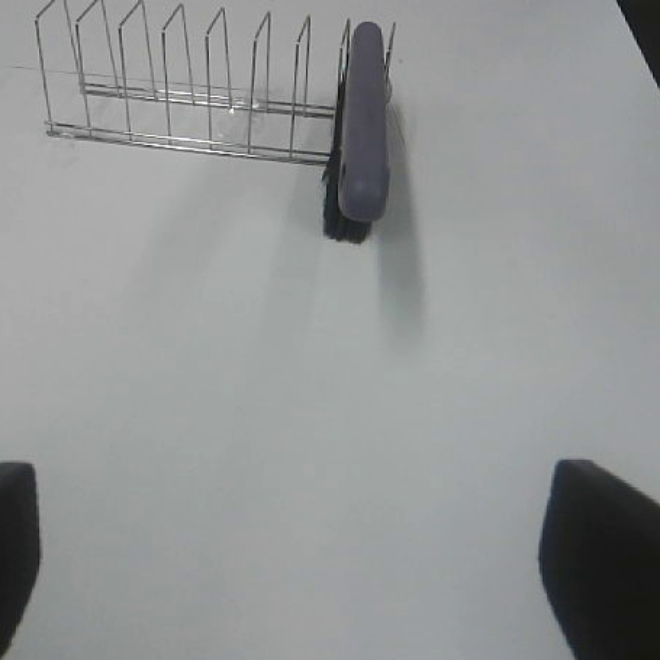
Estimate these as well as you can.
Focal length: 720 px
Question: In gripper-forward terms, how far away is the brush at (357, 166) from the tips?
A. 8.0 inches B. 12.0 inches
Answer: B.

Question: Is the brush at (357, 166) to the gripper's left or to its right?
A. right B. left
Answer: A.

